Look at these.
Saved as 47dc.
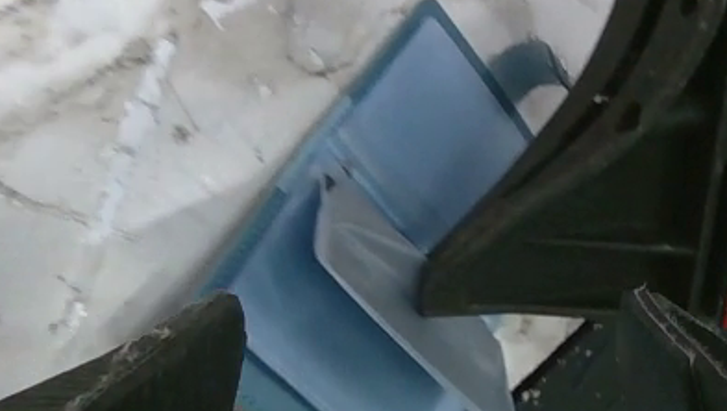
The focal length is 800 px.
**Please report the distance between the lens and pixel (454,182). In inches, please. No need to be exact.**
12 in

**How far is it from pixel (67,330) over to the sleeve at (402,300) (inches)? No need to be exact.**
3 in

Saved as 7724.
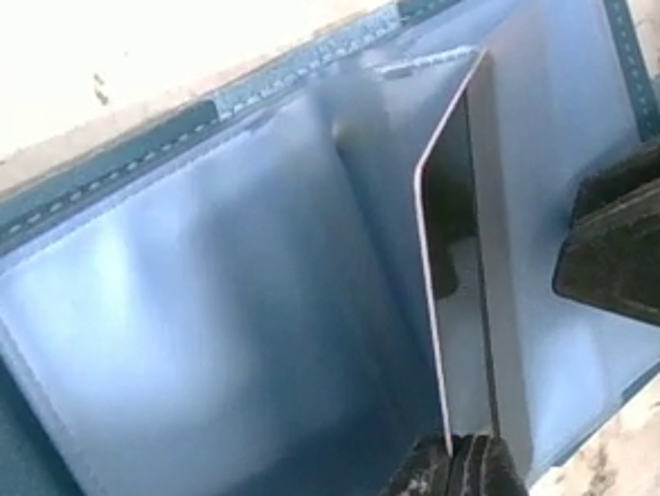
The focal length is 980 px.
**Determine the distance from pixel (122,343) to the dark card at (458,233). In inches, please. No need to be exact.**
2 in

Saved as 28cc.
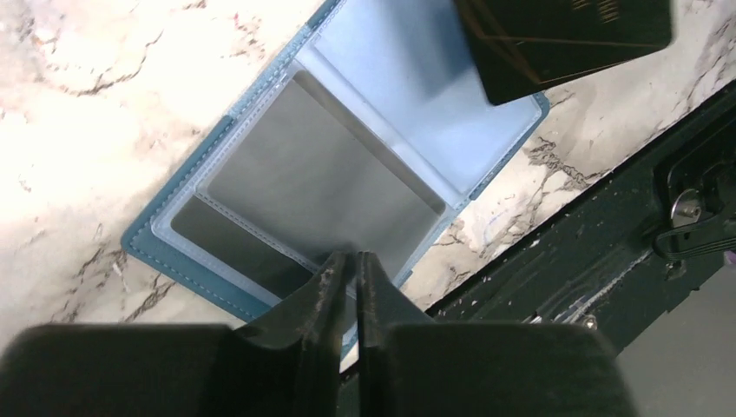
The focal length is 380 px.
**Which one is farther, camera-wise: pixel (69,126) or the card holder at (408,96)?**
the card holder at (408,96)

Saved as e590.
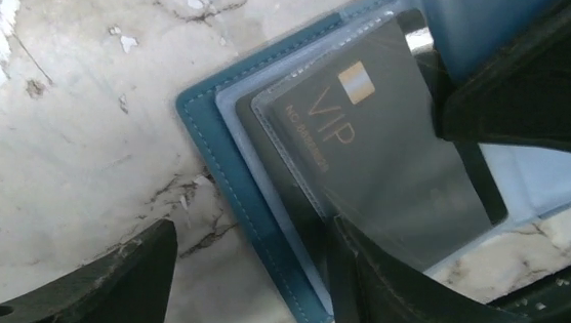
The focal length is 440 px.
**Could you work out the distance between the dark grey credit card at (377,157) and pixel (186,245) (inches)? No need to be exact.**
3 in

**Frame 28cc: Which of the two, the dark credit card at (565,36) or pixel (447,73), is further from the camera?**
pixel (447,73)

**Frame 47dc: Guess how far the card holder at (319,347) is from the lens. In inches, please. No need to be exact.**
9 in

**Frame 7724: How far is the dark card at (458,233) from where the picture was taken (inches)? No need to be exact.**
6 in

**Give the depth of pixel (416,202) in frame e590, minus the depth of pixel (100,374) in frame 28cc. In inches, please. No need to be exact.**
5 in

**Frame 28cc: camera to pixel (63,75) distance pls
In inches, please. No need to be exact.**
4 in

